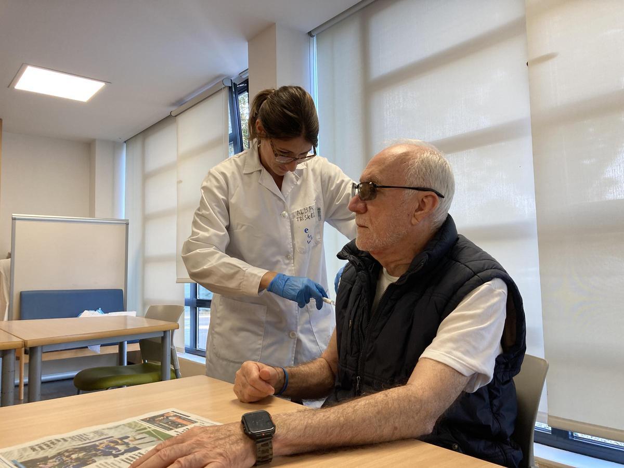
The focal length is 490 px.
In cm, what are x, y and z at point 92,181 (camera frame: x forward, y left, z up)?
(622, 281, 67)

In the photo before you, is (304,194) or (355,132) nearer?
(304,194)

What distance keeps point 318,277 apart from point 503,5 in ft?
5.56

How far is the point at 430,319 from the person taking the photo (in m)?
1.07

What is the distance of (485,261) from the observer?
42.2 inches

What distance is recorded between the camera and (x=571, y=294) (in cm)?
202

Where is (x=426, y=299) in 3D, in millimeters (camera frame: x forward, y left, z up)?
(1096, -258, -148)

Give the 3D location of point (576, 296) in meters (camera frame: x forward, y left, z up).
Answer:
(2.00, -1.09, -0.26)

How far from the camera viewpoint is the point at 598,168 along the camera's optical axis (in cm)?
197

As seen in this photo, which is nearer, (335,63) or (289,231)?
(289,231)

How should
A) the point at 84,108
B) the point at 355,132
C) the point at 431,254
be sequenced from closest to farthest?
the point at 431,254, the point at 355,132, the point at 84,108

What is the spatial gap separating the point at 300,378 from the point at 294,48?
2.83 metres

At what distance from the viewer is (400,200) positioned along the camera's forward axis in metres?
1.22

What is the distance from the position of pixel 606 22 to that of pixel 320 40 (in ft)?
6.65

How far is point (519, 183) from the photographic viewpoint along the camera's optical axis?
2303mm

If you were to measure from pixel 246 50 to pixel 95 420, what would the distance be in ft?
11.0

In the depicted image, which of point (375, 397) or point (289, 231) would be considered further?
point (289, 231)

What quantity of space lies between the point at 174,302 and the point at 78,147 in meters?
2.68

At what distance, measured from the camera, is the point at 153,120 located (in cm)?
543

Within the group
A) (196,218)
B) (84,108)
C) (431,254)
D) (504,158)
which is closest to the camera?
(431,254)

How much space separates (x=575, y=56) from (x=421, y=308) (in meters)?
1.58

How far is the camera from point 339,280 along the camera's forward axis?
5.27ft

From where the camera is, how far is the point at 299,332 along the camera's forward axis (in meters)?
1.76
